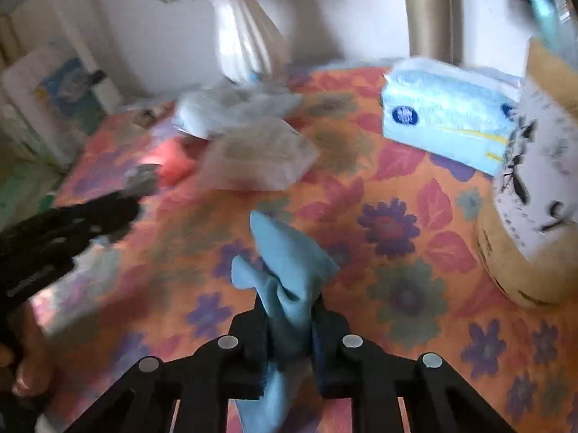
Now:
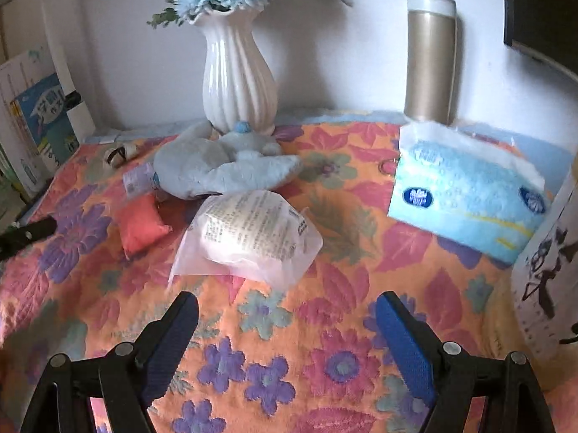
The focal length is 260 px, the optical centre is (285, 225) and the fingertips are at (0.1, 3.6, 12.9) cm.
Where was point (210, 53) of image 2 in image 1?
[220, 20]
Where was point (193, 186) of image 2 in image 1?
[214, 125]
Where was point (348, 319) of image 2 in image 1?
[344, 217]
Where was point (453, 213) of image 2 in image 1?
[439, 128]
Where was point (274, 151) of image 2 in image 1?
[282, 92]
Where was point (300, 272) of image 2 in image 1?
[300, 174]
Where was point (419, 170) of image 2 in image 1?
[401, 91]
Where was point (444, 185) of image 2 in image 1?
[426, 102]
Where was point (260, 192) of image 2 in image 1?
[265, 119]
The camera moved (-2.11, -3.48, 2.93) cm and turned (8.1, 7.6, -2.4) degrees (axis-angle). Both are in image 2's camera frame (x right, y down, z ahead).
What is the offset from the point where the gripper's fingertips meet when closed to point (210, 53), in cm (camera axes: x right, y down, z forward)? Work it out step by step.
Match in image 1: (220, 20)
Lens distortion: noticeable, but triangulation still works here
Corrected for the turn = (220, 20) rotated by (-8.1, -7.6, 2.4) degrees = (198, 65)
Disparity in x = 198 - 210 = -12 px
Pixels from centre = 198 - 285 = -87 px
Depth = (focal length * move right - pixels from centre * move ahead) / disparity = (260 * (-2.11) - (-87) * 2.93) / (-12) = (-548.6 - (-254.91)) / (-12) = -293.69 / (-12) = 24.5 cm
Right of the camera: about -8.7 cm
Down from the camera: about -20.0 cm
From the fingertips = (right, down, depth) - fingertips = (-8.7, -20.0, 24.5) - (0.1, 3.6, 12.9) = (-8.8, -23.6, 11.6) cm
Between the fingers? no
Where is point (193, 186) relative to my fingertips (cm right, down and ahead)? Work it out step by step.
Match in image 1: (214, 125)
Lens distortion: too large to triangulate
Estimated depth: about 20.1 cm
Right of the camera: about -7.4 cm
Down from the camera: about -3.2 cm
From the fingertips = (right, down, depth) - fingertips = (-7.4, -3.2, 20.1) - (0.1, 3.6, 12.9) = (-7.5, -6.8, 7.2) cm
Between the fingers? no
